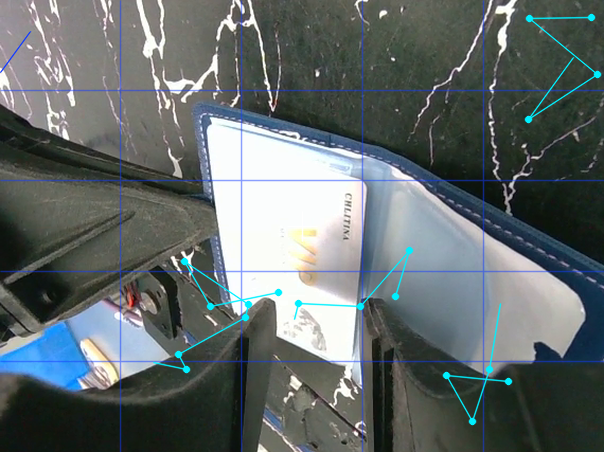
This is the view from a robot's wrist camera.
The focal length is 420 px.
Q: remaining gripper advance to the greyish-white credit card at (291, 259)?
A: 1.9 centimetres
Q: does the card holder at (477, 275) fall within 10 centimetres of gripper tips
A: yes
